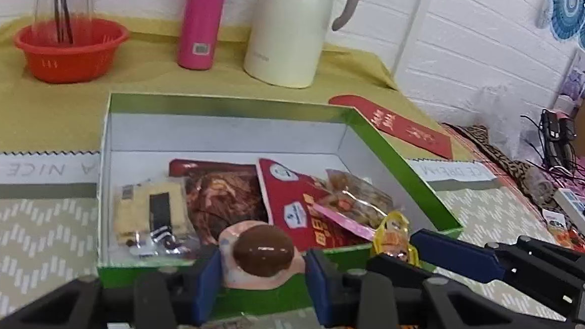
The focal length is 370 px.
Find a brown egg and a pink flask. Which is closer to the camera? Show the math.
Brown egg: at (263, 250), depth ≈ 14.4 cm
Pink flask: at (206, 13), depth ≈ 56.3 cm
Depths: 14.4 < 56.3
Answer: brown egg
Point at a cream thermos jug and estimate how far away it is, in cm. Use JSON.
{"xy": [295, 13], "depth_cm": 57.2}
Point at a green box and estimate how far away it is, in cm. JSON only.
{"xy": [405, 177], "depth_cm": 35.2}
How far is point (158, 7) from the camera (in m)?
0.600
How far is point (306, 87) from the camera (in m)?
0.659
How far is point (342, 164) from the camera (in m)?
0.448
